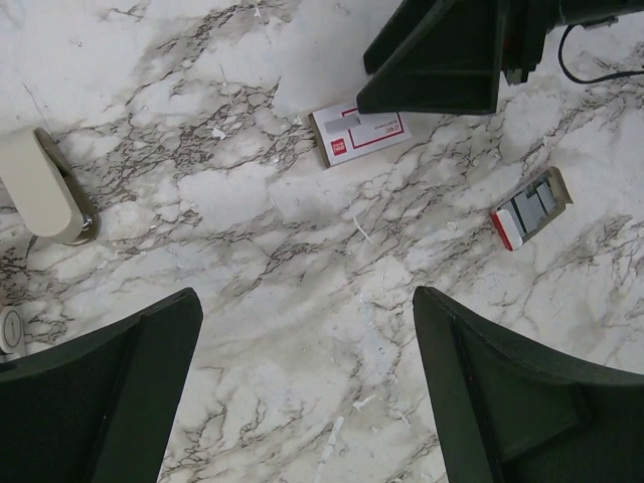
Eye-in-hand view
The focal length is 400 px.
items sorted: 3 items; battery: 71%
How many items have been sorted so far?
3 items
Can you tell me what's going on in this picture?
Dark gripper parts reach in over a marble-patterned surface where a couple of small boxes and a rounded beige object are lying.
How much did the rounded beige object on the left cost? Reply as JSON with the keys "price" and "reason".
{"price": null, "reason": "The photo doesn't show what it cost, so I can't tell."}
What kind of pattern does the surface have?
Grey marble-like veining on white
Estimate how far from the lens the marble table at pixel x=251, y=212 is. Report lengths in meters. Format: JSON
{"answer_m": 0.27}
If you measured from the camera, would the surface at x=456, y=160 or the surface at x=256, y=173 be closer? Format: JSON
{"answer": "surface at x=256, y=173"}
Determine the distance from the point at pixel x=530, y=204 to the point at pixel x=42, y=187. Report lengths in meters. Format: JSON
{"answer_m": 0.35}
